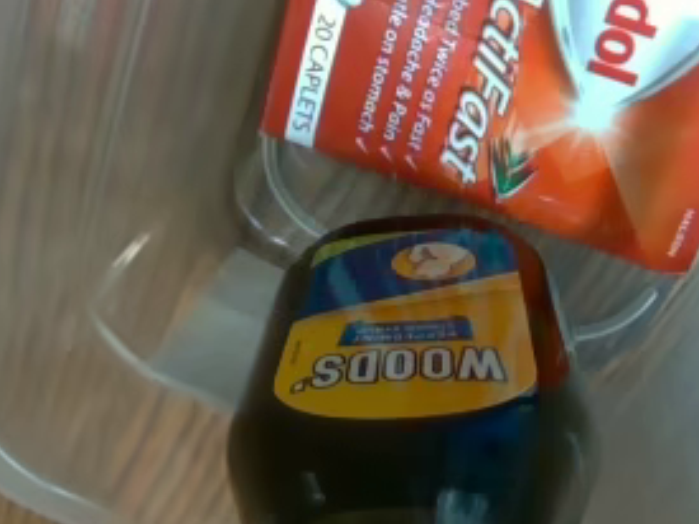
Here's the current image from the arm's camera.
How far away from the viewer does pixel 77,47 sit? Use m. 0.200 meters
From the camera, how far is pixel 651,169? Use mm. 144 millimeters
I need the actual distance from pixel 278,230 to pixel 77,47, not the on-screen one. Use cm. 6.2 centimeters
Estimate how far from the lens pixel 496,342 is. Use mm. 107 millimeters
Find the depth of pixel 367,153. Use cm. 15.3 centimeters
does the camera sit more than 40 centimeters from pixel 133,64 nope
